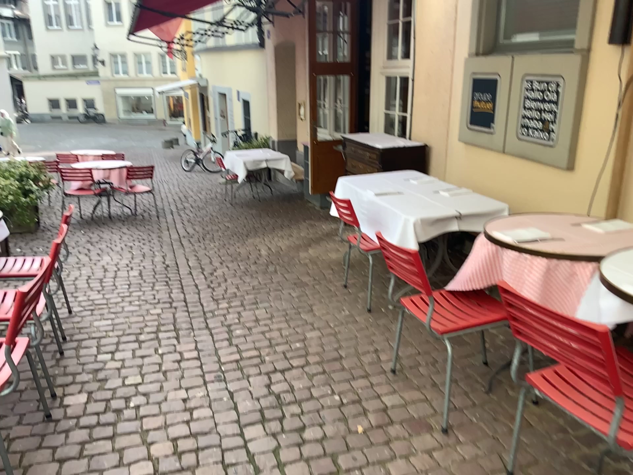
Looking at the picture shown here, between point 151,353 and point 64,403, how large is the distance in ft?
1.95

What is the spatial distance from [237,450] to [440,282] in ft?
7.62

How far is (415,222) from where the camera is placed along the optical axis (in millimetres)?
3287

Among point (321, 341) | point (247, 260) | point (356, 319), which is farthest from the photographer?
point (247, 260)

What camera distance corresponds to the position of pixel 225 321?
3.48 m

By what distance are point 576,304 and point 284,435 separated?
4.15 feet

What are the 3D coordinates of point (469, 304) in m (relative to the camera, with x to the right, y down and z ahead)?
(0.73, 0.31, 2.42)

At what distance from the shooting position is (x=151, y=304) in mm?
3836

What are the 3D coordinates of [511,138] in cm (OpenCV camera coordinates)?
(150, -74, 394)

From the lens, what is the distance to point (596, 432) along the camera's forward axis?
69.5 inches

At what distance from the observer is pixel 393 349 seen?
9.57 ft

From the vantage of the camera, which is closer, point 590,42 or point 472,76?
point 590,42

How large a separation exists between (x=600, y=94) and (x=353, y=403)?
2321 mm

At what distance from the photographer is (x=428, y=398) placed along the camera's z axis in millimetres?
2426

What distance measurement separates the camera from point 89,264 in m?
4.85

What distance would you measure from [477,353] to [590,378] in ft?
4.32

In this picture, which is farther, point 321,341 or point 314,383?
point 321,341

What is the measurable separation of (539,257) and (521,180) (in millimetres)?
1995

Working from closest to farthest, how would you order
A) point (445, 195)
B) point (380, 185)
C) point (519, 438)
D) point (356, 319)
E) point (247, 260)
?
point (519, 438), point (356, 319), point (445, 195), point (380, 185), point (247, 260)

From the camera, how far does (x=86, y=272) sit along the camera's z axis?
181 inches

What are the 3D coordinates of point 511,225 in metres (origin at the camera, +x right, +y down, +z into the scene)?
(0.93, -0.06, 2.44)

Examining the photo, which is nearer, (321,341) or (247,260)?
(321,341)

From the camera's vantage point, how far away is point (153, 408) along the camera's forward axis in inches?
95.7
